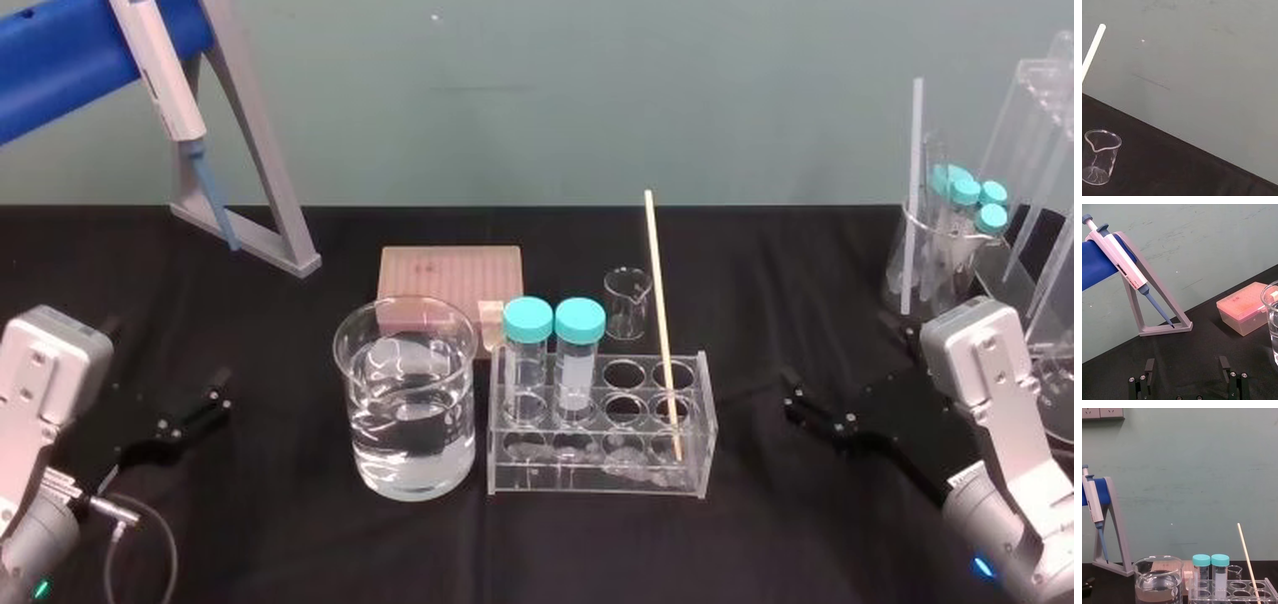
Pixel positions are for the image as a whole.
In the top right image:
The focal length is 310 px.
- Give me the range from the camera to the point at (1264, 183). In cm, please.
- 45.7 centimeters
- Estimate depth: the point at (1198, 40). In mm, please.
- 740 millimeters
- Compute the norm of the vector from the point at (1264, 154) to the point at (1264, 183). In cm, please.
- 30.7 centimeters
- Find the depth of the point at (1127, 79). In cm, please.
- 81.9 centimeters
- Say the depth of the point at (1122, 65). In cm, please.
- 81.3 centimeters
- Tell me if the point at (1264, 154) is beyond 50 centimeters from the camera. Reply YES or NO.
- YES
